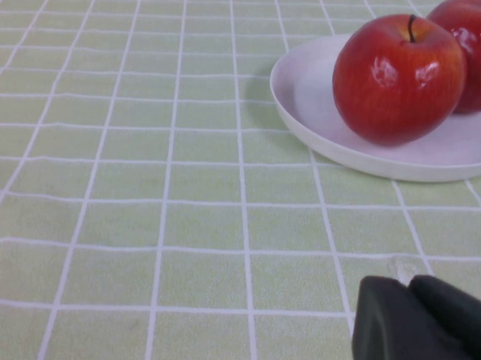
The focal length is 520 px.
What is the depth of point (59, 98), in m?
0.41
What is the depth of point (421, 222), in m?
0.30
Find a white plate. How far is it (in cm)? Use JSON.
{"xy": [445, 155], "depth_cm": 35.1}
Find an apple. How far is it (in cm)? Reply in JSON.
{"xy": [399, 75], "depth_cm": 30.9}
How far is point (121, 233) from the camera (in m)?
0.30
